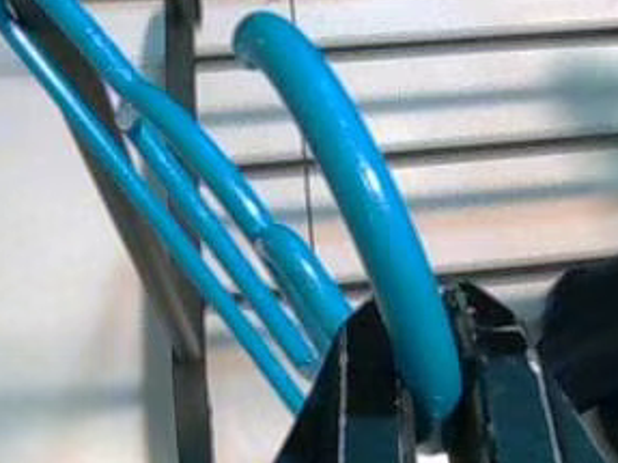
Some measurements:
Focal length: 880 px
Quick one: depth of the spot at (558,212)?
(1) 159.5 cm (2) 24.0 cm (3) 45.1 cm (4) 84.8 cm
(4)
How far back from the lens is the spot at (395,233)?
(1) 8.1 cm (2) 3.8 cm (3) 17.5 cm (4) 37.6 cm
(1)
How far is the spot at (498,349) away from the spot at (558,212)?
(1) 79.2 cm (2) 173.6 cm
(1)
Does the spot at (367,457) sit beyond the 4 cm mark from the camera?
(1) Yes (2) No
(1)
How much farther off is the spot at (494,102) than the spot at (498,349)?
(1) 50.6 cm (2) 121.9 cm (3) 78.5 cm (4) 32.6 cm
(3)
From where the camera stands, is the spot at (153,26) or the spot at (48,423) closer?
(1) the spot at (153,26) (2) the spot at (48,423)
(2)
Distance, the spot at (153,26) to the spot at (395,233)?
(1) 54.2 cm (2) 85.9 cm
(2)
